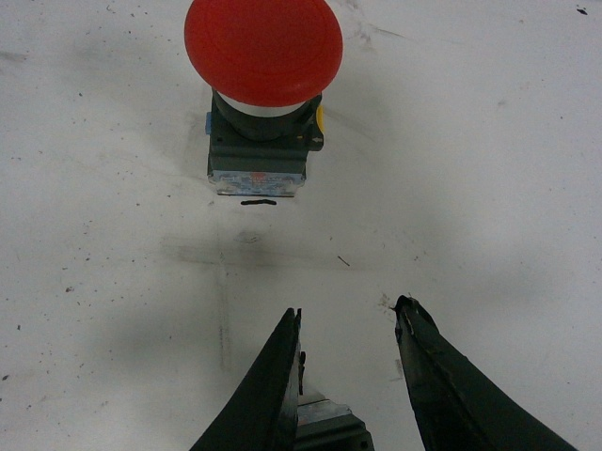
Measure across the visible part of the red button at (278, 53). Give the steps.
Real size ≈ 3.7 cm
Edge pixels: (188, 53), (341, 53)
Size in the image = 341 - 188 = 153 px
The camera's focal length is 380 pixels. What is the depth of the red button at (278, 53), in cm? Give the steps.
Distance from the camera = focal length · real size / size in the image = 380 · 3.7 / 153 = 9.2 cm
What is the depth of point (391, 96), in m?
0.18
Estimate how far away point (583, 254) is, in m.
0.17
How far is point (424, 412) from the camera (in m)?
0.08
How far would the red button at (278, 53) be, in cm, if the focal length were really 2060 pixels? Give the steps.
Distance from the camera = focal length · real size / size in the image = 2060 · 3.7 / 153 = 49.8 cm
